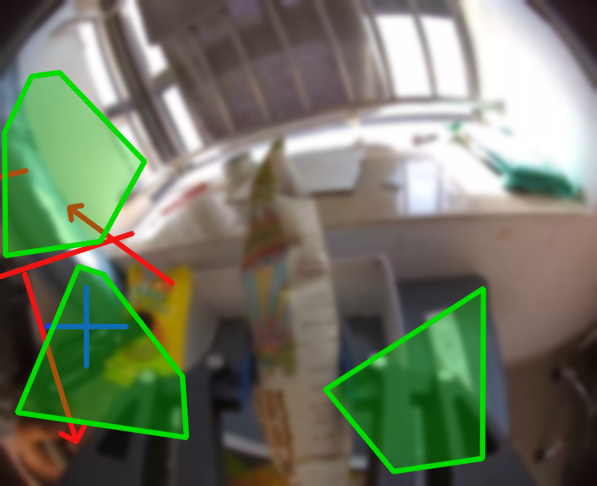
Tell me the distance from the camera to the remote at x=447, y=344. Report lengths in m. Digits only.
0.225

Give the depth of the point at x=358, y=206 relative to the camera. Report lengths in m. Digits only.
0.316

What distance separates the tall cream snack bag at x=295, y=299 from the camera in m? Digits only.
0.094

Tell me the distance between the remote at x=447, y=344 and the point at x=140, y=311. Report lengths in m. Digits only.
0.337

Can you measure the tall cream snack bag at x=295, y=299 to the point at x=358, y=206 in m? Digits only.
0.257

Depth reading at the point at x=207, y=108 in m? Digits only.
0.613

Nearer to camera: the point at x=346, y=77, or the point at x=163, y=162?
point at x=346, y=77

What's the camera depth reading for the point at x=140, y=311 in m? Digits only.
0.163

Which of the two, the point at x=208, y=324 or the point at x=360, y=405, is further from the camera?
point at x=208, y=324

